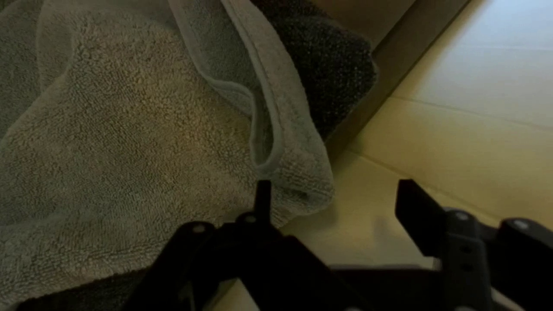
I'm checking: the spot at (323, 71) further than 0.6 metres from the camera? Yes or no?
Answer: No
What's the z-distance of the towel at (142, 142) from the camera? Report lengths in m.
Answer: 0.209
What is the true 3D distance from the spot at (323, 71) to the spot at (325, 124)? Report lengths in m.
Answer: 0.041
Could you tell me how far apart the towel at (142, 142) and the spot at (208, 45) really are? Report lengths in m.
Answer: 0.078
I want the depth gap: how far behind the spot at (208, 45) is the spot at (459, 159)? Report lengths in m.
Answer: 0.102
